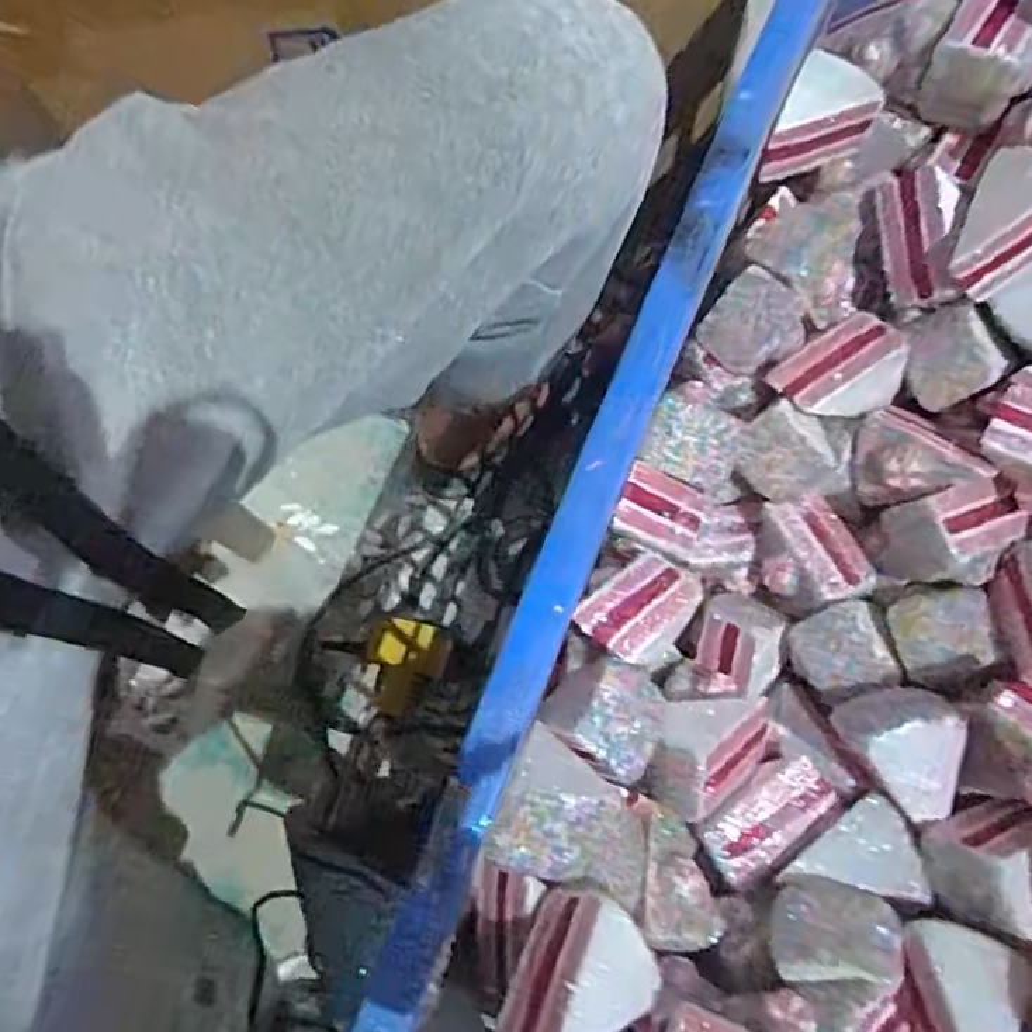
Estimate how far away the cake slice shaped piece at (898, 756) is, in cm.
51.7
